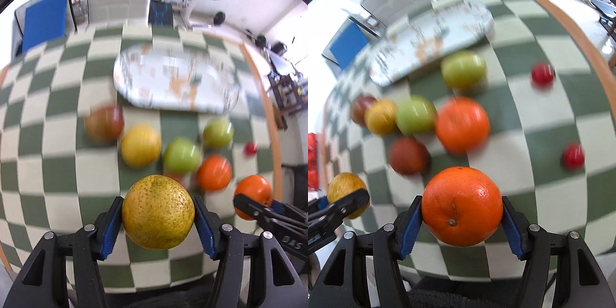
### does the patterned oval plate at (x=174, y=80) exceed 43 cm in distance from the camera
No

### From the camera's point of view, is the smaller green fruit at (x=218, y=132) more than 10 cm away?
Yes

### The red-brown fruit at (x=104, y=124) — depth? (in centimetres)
19.7 cm

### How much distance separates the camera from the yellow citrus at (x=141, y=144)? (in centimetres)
20.0 cm

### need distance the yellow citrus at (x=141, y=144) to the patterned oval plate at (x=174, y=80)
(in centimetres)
17.2 cm

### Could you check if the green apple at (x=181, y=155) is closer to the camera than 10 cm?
No

